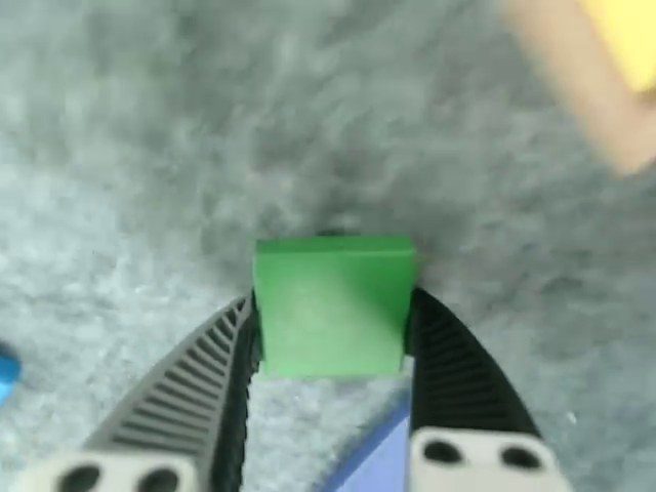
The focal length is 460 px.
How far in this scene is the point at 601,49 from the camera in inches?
3.64

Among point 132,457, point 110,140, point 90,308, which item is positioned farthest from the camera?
point 90,308

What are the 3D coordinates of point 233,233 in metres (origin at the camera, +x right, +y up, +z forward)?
(-0.023, 0.004, 0.115)

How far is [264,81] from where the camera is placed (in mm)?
99

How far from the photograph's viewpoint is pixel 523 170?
0.110m

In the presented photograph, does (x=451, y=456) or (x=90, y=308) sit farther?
(x=90, y=308)

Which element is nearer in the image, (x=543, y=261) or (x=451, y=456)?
(x=451, y=456)

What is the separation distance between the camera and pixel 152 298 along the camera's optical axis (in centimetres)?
12.3

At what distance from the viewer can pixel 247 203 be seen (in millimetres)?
112

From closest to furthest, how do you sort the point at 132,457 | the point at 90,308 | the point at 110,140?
the point at 132,457, the point at 110,140, the point at 90,308

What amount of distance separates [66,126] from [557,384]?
0.492 ft

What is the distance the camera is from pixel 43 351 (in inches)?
5.12

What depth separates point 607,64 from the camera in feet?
0.307

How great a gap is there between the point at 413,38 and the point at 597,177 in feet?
0.185

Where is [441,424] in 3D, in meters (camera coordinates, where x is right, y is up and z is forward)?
(0.020, -0.031, 0.082)

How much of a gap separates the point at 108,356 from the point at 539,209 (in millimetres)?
123

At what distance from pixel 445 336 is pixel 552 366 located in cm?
5.5

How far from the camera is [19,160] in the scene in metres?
0.105

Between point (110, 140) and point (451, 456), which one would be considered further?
point (110, 140)

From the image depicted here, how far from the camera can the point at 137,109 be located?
100mm

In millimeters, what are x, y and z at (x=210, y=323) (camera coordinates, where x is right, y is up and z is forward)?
(-27, -18, 108)

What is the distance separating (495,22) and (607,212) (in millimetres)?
56

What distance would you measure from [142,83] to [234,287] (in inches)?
2.10
